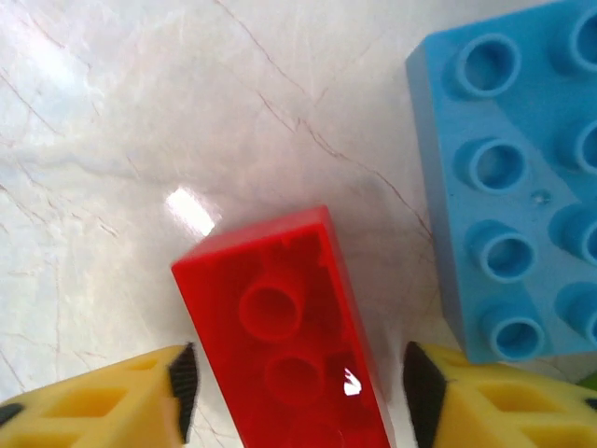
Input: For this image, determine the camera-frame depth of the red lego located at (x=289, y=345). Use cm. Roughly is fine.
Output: 7 cm
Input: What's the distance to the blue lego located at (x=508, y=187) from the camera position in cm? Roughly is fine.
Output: 6 cm
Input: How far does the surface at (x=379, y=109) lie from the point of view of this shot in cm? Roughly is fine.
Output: 8 cm
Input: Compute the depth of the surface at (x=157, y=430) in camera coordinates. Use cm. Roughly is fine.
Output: 7 cm
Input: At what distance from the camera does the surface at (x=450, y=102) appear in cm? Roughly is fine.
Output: 6 cm
